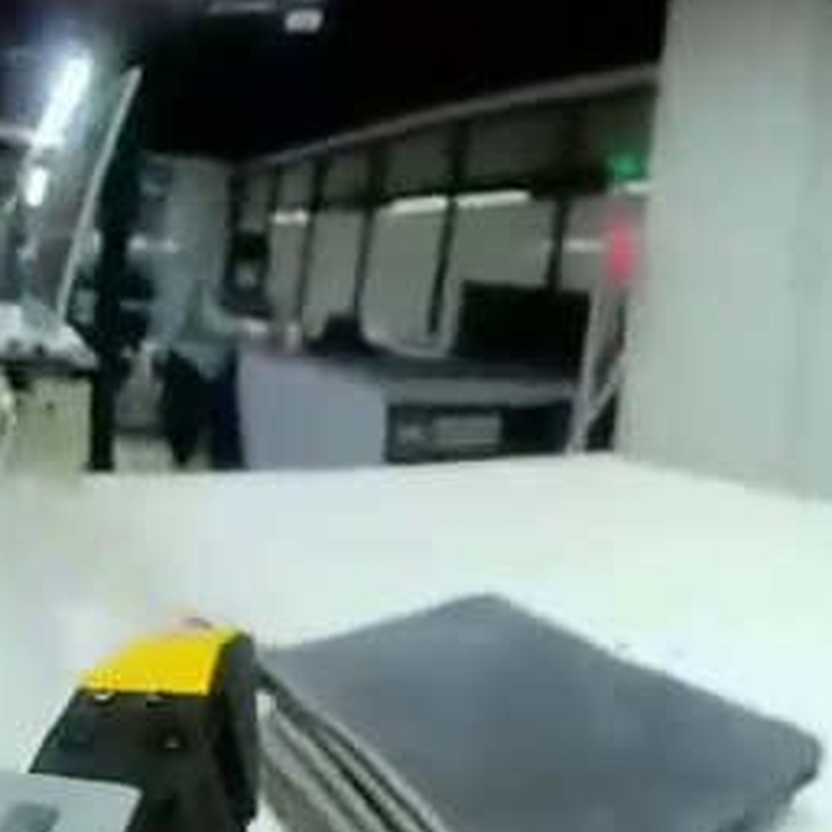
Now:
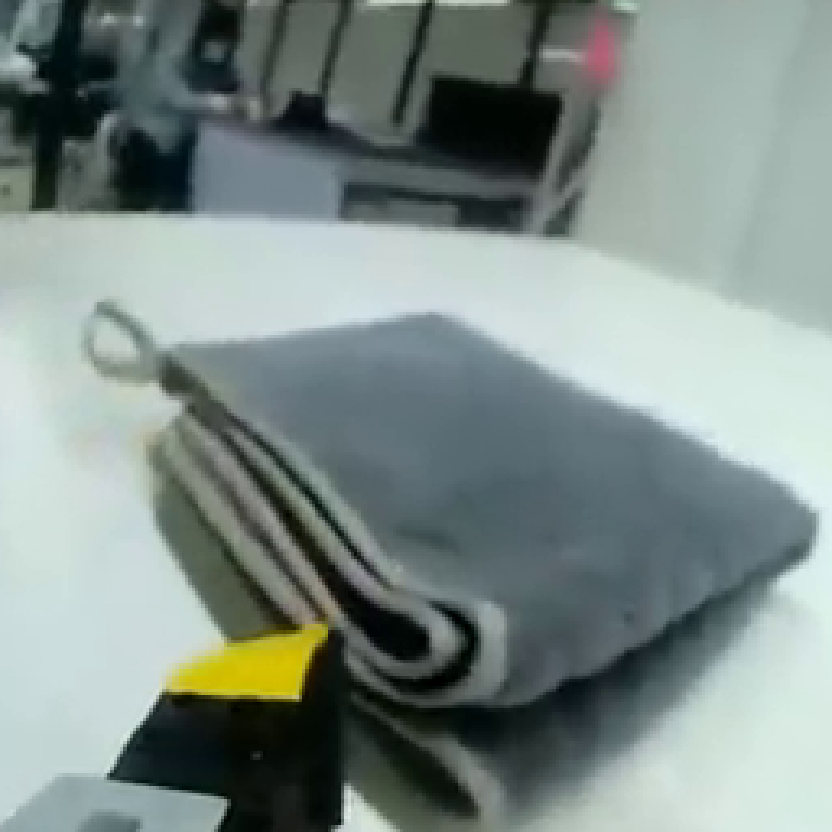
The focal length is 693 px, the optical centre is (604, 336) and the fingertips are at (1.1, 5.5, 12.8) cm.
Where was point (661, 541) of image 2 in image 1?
[671, 795]
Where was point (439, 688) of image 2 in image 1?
out of view
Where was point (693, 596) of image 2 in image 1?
out of view
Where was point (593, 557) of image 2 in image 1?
[612, 818]
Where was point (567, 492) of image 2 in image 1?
[591, 759]
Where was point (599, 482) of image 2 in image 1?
[619, 747]
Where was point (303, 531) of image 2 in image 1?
[382, 811]
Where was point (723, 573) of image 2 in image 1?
[728, 812]
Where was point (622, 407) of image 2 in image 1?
[643, 668]
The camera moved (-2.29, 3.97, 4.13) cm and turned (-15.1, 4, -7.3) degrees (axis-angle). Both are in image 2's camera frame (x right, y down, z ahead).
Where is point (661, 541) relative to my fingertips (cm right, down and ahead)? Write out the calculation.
In image 1: (671, 795)
Lens distortion: large, but it mostly cancels out here
Corrected for the turn = (671, 795) rotated by (15.1, -4, 7.3) degrees = (576, 568)
Parallax in x = 576 - 661 = -85 px
Pixels from centre = 576 - 604 = -28 px
Depth = (focal length * move right - pixels from centre * move ahead) / parallax = (693 * (-2.29) - (-28) * 4.13) / (-85) = (-1586.97 - (-115.64)) / (-85) = -1471.33 / (-85) = 17.3 cm
Right of the camera ≈ 1.5 cm
Down from the camera ≈ 5.3 cm
From the fingertips = (right, down, depth) - fingertips = (1.5, 5.3, 17.3) - (1.1, 5.5, 12.8) = (0.4, -0.2, 4.5) cm
If I closed now, would that point be between the fingertips? no
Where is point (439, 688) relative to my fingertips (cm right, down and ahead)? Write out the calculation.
In image 1: out of view, so can't triangulate
Depth by eye ≈ 11.0 cm
Right of the camera ≈ -3.0 cm
Down from the camera ≈ 6.3 cm
From the fingertips = (right, down, depth) - fingertips = (-3.0, 6.3, 11.0) - (1.1, 5.5, 12.8) = (-4.1, 0.8, -1.8) cm
If I closed now, would that point be between the fingertips? maybe
